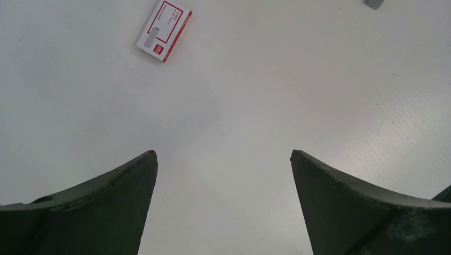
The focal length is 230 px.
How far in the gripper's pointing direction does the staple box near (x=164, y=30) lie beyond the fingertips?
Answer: About 182 millimetres
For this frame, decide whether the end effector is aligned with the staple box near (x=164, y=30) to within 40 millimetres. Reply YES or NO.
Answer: NO
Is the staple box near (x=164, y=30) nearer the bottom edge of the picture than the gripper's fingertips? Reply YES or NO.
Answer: NO
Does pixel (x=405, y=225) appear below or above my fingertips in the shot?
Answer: Below
